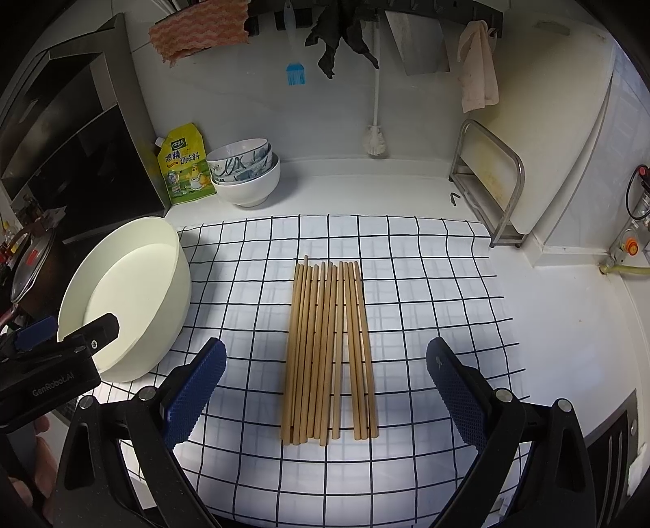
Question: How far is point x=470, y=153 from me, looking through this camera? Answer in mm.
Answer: Approximately 402 millimeters.

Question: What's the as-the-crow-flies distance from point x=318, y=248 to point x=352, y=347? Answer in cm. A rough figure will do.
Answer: Close to 17 centimeters.

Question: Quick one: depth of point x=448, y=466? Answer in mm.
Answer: Its depth is about 189 millimeters.

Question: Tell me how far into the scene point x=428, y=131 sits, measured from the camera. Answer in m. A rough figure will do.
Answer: Maybe 0.43 meters.

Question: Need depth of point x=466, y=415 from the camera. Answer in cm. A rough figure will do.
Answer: Depth: 7 centimeters.

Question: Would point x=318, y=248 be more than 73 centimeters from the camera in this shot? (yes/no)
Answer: no

